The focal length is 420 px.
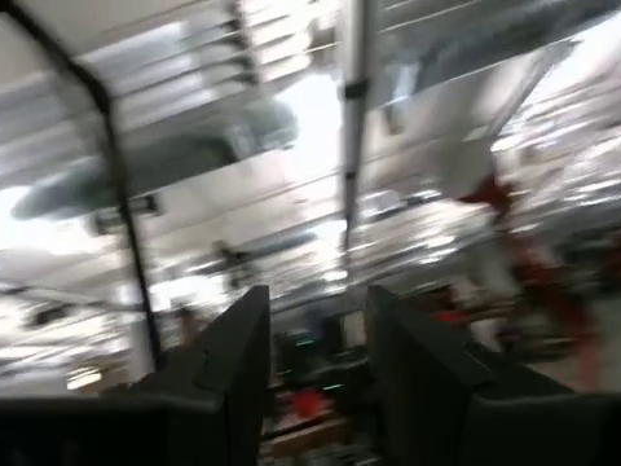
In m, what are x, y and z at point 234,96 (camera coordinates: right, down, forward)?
(-0.390, -0.700, 2.130)

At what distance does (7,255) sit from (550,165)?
4784 millimetres

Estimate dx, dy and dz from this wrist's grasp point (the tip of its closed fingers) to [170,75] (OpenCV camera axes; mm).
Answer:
(-648, -739, 1768)

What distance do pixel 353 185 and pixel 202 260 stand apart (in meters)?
1.637

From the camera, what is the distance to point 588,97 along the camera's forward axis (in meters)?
3.461

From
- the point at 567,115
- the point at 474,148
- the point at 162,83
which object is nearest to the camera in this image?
the point at 474,148

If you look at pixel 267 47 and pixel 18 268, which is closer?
pixel 267 47

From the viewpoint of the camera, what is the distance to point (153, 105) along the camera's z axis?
2011 millimetres

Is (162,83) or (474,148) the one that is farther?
(162,83)

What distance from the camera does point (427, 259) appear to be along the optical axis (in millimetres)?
4806

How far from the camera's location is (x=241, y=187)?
312.5cm

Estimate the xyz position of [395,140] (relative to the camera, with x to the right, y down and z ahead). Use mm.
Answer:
(624, -687, 3158)

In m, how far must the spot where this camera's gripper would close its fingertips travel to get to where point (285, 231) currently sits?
4.011

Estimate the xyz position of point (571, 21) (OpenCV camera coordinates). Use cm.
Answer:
(149.0, -121.2, 247.9)

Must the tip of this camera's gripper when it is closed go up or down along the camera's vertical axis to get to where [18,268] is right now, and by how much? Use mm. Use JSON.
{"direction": "down", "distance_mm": 251}

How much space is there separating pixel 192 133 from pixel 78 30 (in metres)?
0.822

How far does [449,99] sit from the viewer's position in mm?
2881

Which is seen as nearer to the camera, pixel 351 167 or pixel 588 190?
pixel 351 167

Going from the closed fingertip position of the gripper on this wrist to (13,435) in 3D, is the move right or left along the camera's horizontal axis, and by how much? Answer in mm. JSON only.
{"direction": "left", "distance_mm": 29}

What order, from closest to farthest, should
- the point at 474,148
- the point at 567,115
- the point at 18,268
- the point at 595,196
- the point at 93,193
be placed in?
the point at 474,148 < the point at 93,193 < the point at 18,268 < the point at 567,115 < the point at 595,196

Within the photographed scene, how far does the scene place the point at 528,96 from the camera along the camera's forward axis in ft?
10.512

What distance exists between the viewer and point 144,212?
3.034 metres

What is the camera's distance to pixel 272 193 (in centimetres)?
334.0

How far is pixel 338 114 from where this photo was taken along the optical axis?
8.584 ft

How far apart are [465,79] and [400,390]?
2.990 meters

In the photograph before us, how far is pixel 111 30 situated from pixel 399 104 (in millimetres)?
1761

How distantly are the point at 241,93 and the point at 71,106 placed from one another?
2.636ft
